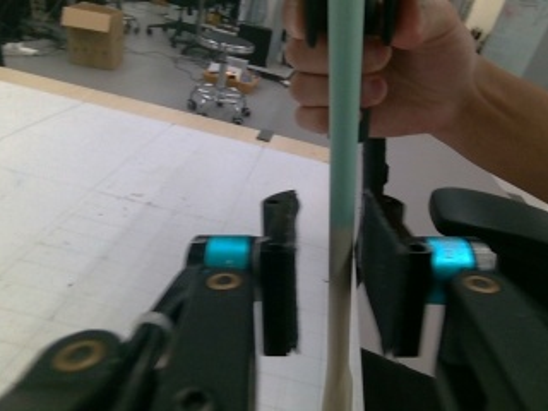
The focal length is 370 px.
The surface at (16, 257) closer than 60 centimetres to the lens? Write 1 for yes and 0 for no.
1
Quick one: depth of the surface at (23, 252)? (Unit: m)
Approximately 0.269 metres.
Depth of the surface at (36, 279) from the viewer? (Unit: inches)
About 9.9 inches.
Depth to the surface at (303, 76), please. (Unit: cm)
Depth: 18.4 centimetres.
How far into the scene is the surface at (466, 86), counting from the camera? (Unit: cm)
It's about 20.9 centimetres away.
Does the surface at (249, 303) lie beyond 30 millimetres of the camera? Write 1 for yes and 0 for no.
1
